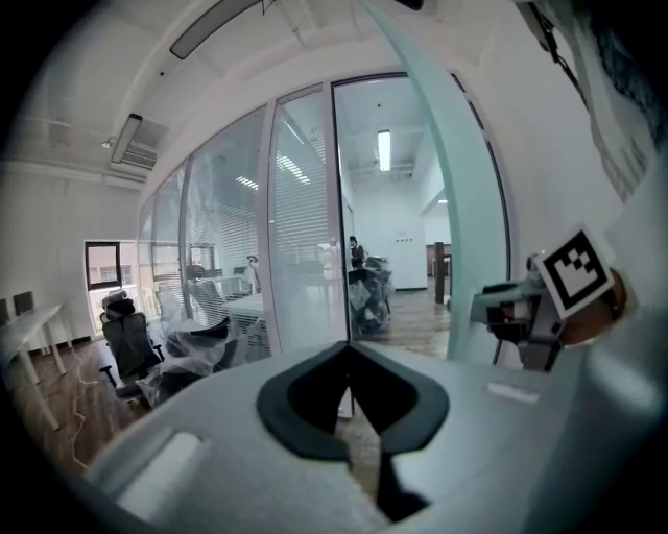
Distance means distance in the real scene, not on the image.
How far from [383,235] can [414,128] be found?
244.7 cm

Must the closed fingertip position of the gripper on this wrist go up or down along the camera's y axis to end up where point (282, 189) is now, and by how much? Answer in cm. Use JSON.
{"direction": "up", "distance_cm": 45.6}

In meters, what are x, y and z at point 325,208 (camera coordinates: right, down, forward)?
(-0.060, -0.266, 0.724)

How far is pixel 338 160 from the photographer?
2.332ft

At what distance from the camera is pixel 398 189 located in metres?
3.71

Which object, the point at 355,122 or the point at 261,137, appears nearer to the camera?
the point at 261,137

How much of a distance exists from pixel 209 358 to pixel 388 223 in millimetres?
4051

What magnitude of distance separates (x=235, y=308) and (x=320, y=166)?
1005 mm

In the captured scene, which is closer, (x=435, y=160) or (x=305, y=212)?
(x=305, y=212)

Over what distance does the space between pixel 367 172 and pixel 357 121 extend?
1.63 m

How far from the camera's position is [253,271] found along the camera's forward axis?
0.85 m

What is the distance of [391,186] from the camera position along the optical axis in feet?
12.28

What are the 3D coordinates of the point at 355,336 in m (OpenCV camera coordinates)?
(0.212, 0.881, 1.792)

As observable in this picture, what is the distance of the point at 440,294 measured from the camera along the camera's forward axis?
8.304 feet

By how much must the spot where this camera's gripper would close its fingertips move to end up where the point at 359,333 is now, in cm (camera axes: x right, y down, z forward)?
(26.2, 81.2, 173.7)

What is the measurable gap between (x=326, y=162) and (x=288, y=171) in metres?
0.22

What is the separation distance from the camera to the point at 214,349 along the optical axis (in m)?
0.49

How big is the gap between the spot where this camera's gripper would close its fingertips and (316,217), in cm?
69.5

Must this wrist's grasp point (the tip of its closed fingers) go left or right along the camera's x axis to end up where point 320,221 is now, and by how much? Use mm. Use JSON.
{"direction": "left", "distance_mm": 88}

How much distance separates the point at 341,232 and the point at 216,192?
98.6 cm

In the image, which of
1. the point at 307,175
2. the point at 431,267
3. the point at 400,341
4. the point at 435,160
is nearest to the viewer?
the point at 307,175

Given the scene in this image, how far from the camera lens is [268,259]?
800 millimetres

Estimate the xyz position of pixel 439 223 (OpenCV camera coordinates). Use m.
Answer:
(2.564, -1.008, 3.487)

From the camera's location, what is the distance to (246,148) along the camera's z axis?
83.1 centimetres

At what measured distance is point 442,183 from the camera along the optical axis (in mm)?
2029

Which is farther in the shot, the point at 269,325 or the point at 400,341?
the point at 400,341

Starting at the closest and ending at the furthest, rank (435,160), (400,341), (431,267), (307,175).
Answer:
(307,175) → (400,341) → (435,160) → (431,267)
